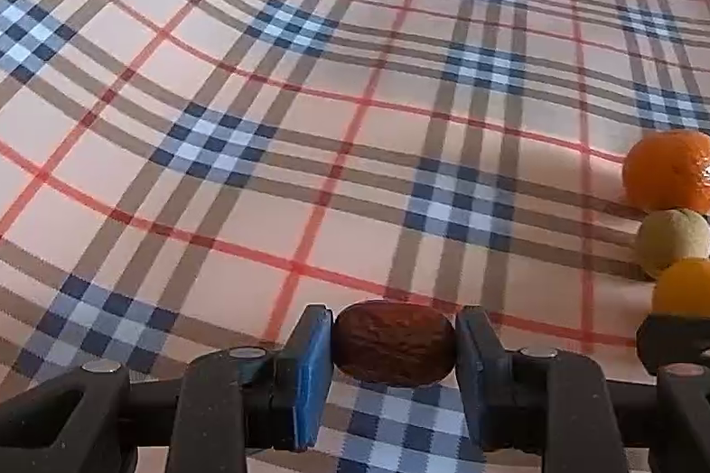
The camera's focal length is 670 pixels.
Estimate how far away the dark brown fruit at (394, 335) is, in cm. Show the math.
True span: about 1.9 cm
Opposite edges: (388, 384), (399, 302)
Span in pixels = sqrt((399 - 388)^2 + (384 - 302)^2) = 83 px
Depth = focal length * true span / span in pixels = 670 * 1.9 / 83 = 15.3 cm
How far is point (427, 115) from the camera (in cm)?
29.4
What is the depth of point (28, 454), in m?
0.06
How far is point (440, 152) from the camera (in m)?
0.28
